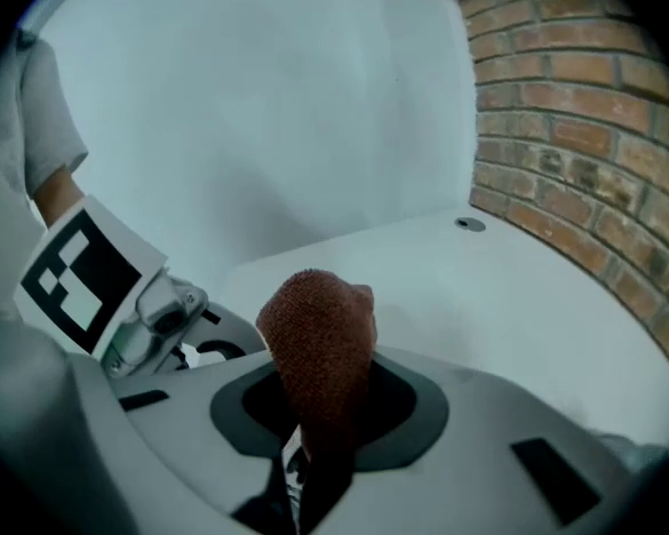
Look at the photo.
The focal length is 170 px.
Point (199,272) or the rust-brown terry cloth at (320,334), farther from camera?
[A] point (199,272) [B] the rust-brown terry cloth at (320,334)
[A]

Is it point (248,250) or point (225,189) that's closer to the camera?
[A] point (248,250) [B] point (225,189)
[B]

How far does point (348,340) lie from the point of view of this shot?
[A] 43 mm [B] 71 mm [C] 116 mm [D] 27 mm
[B]

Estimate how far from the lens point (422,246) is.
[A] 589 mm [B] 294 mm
[B]

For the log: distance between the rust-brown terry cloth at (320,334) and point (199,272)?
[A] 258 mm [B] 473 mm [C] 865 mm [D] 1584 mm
[B]

